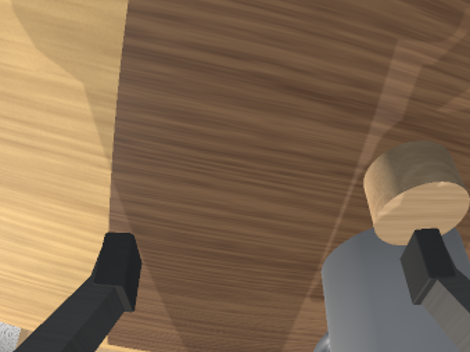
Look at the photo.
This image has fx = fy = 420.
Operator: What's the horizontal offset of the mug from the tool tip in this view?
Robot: Right 45 millimetres.
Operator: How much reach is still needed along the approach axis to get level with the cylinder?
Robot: Around 15 millimetres.
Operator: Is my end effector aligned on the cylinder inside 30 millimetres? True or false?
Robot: False.
